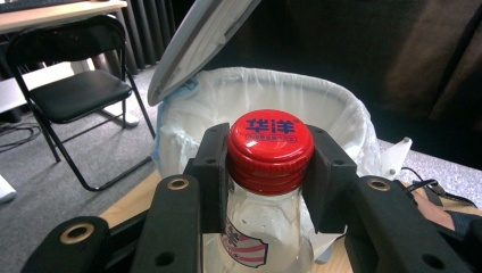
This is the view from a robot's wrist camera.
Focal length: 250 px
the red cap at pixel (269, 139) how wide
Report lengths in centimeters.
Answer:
~2.9 centimeters
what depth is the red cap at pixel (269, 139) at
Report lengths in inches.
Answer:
~3.5 inches
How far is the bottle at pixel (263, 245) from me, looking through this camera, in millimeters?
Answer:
~93 millimeters
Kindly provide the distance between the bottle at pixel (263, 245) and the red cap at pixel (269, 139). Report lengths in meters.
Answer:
~0.040 meters
